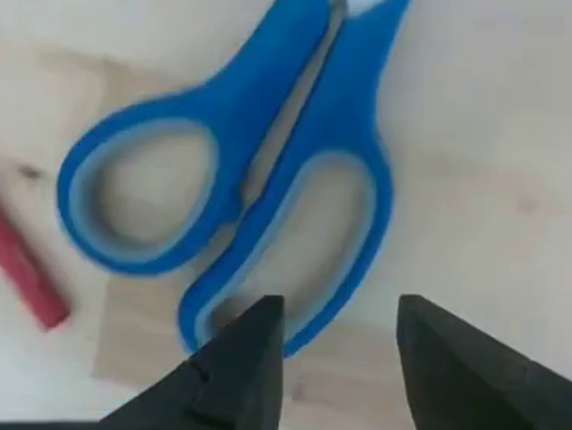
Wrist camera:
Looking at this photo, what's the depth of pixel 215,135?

~12.3 centimeters

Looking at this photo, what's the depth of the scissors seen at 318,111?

~11.9 centimeters

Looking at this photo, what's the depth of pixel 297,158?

~12.2 centimeters

